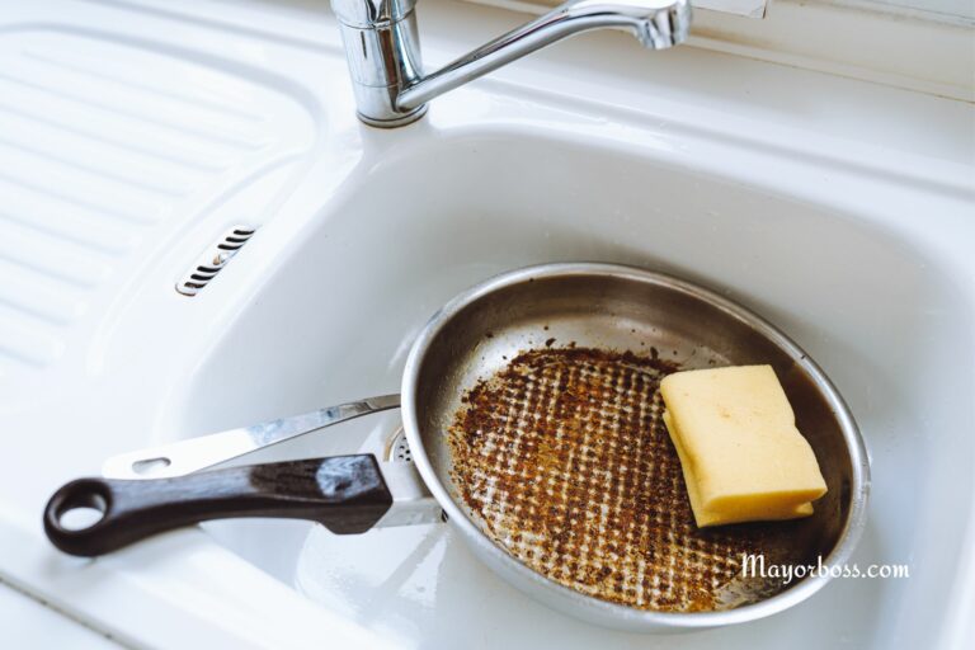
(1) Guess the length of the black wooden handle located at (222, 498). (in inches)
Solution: 5.7 inches
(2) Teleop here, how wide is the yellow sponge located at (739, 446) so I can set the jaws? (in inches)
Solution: 2.6 inches
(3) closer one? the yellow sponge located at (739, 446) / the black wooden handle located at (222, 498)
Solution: the black wooden handle
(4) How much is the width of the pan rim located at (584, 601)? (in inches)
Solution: 9.2 inches
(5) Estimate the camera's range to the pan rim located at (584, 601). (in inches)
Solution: 20.4 inches
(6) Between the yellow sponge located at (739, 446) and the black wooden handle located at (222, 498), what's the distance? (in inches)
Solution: 10.3 inches
